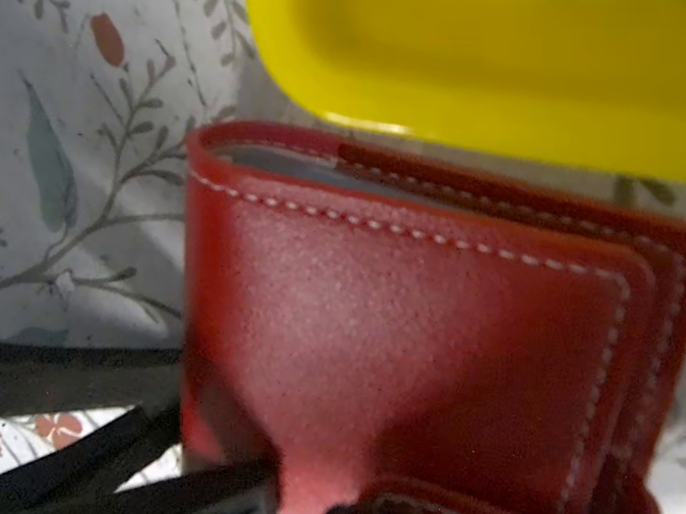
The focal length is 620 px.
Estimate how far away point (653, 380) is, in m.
0.090
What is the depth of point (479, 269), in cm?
8.1
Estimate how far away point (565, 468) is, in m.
0.085
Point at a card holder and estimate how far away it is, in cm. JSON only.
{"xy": [419, 338], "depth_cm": 8.6}
